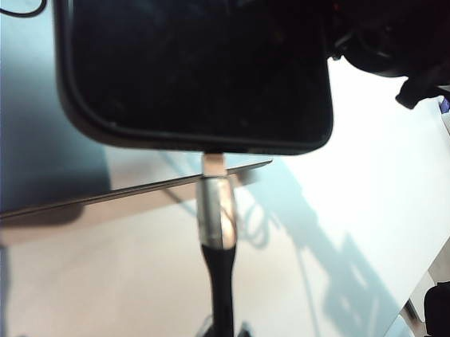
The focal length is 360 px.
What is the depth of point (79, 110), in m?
0.077
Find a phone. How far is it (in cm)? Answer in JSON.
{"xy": [183, 75], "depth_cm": 8.9}
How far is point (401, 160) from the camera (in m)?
0.607
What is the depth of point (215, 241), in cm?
9.2
